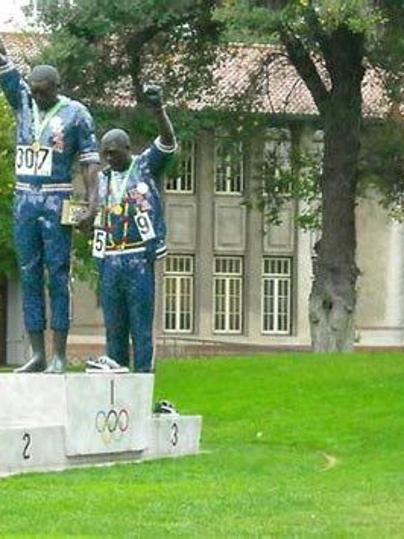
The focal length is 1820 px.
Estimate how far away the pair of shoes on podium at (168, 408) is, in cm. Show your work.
Edges: (154, 411), (178, 411)
Real size ≈ 26.0 cm
Size in pixels = 178 - 154 = 24 px
Depth = focal length · real size / size in pixels = 1820 · 26.0 / 24 = 1971.7 cm
